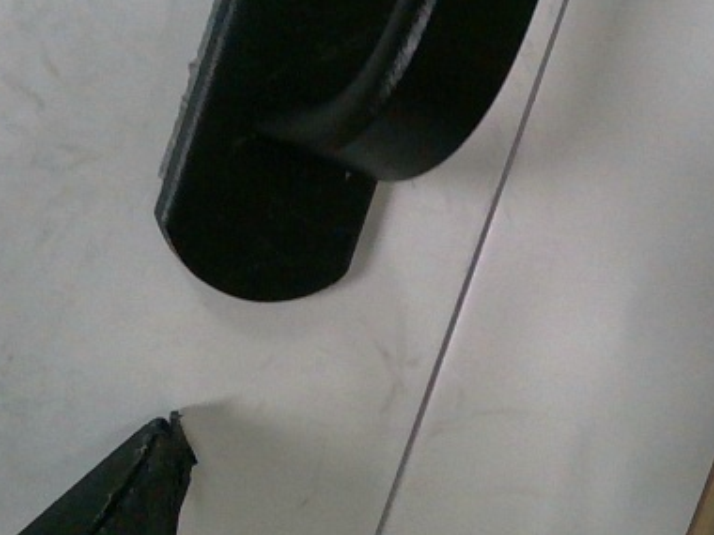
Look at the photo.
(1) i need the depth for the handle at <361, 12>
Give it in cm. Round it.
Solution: 9 centimetres.
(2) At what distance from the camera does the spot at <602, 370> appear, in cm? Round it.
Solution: 15 centimetres.
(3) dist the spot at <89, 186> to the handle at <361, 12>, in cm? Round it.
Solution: 4 centimetres.
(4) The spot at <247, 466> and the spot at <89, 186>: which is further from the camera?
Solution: The spot at <247, 466>.
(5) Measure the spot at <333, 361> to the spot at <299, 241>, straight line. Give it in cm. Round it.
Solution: 2 centimetres.
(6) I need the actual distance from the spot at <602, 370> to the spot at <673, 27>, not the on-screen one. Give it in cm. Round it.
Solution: 7 centimetres.
